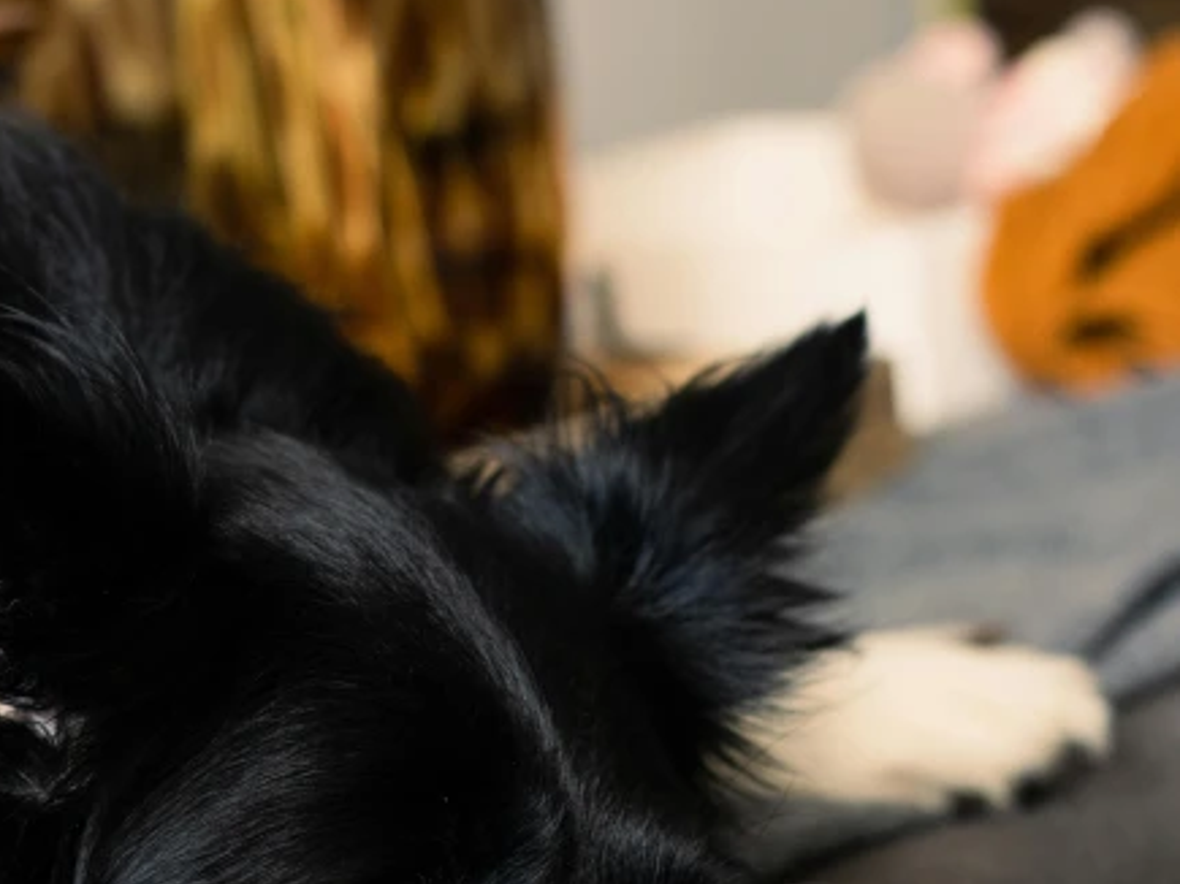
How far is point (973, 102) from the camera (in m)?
1.441
